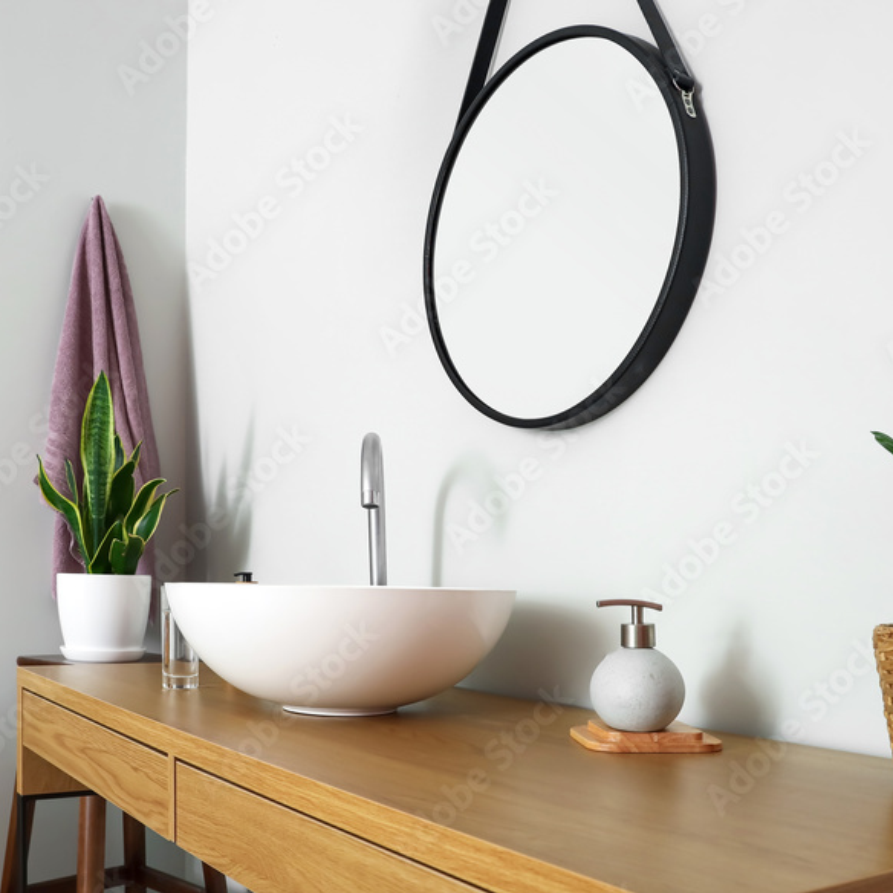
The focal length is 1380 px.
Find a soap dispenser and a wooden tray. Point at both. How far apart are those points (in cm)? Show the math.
Soap dispenser: pixel (636, 678), depth: about 131.9 cm
Wooden tray: pixel (646, 740), depth: about 131.6 cm
Gap across the image: about 6.0 cm
Depth gap = 131.9 - 131.6 = 0.3 cm
Distance = sqrt(gap across the image^2 + depth gap^2) = sqrt(6.0^2 + 0.3^2) = 6.0 cm
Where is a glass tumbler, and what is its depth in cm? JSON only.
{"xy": [175, 652], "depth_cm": 177.1}
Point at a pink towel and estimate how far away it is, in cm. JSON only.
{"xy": [90, 355], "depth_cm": 246.7}
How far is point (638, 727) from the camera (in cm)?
132.3
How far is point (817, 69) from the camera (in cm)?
136.0
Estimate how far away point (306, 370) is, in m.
2.194
